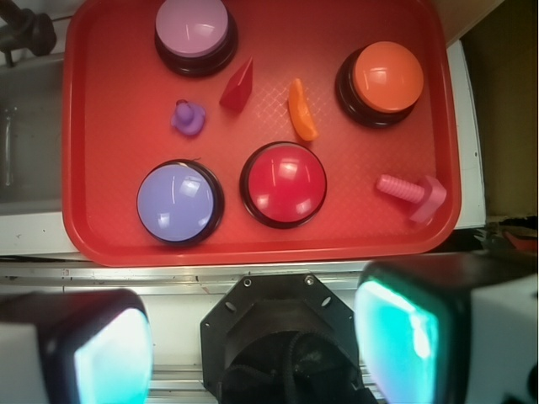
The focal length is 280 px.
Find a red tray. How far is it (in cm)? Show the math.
Position in the image: (122, 94)
Edge pixels: (63, 132), (456, 132)
Apparent span = 456 - 63 = 393 px
True span ≈ 40.3 cm
Depth = focal length * true span / apparent span = 280 * 40.3 / 393 = 28.7 cm
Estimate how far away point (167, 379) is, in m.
0.272
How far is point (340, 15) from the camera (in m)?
0.292
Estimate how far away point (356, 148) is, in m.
0.287
